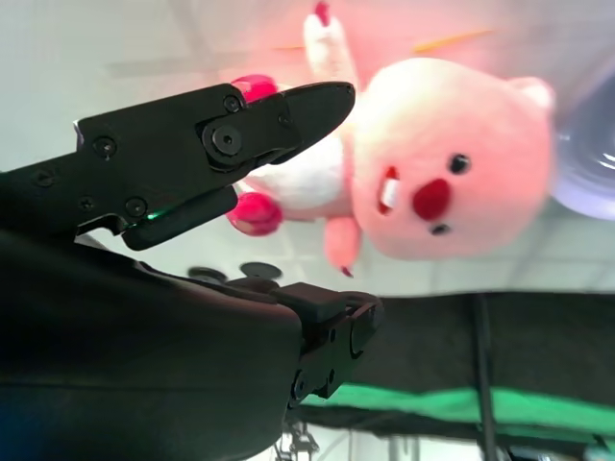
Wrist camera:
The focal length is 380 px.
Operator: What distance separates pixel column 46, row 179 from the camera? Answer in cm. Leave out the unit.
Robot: 6.3
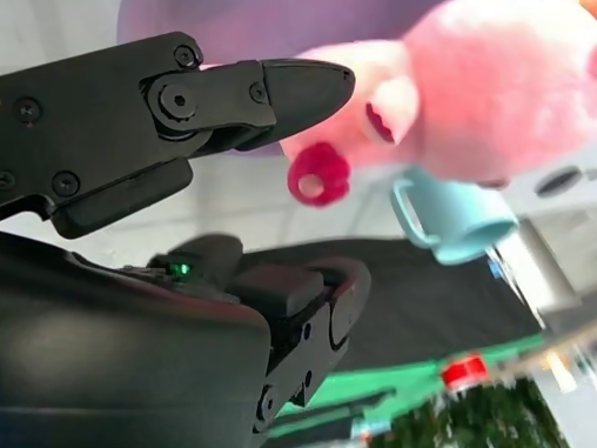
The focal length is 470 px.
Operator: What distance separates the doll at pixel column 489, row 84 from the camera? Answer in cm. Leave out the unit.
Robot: 21.2
